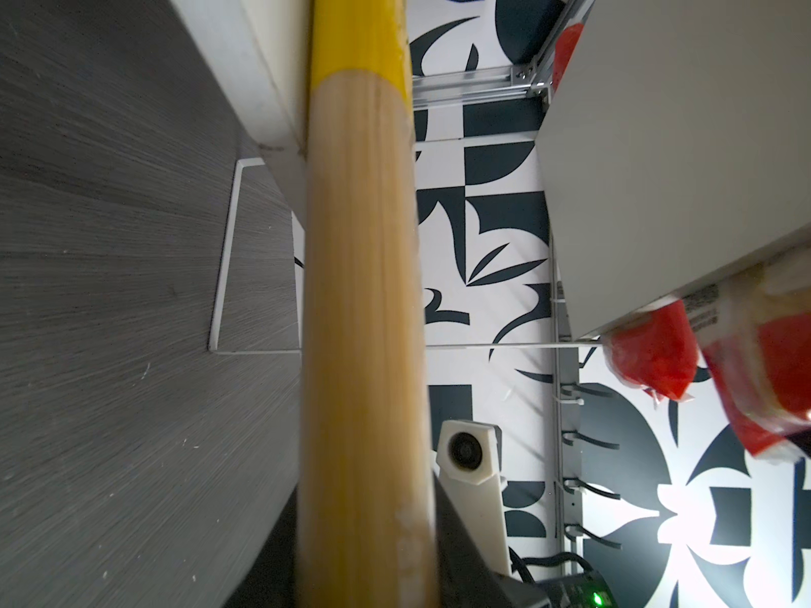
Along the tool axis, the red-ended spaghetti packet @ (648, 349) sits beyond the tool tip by 0.108 meters.
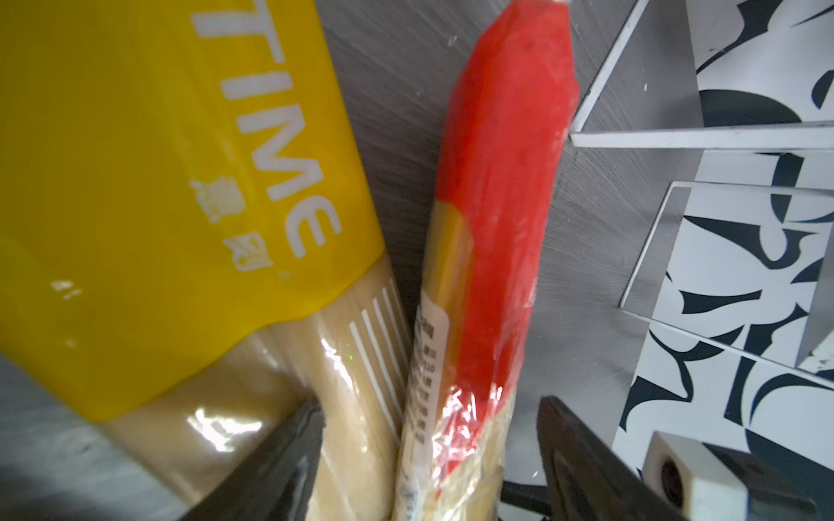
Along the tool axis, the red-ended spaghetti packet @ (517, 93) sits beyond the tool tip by 0.022 meters.
